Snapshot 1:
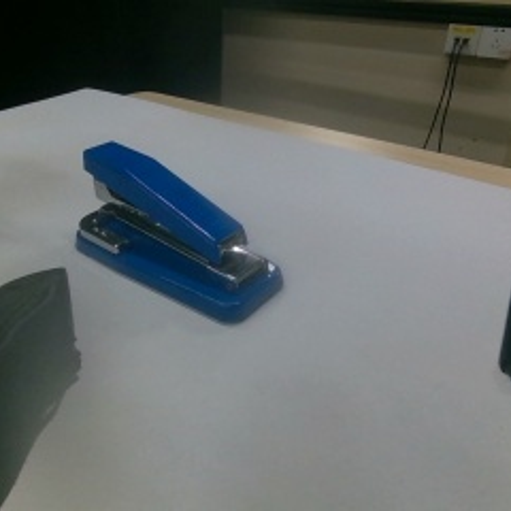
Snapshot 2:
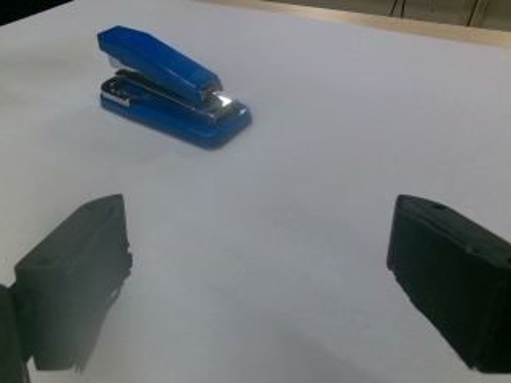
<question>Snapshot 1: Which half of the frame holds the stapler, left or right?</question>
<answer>Left</answer>
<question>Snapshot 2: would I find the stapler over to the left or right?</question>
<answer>Left</answer>
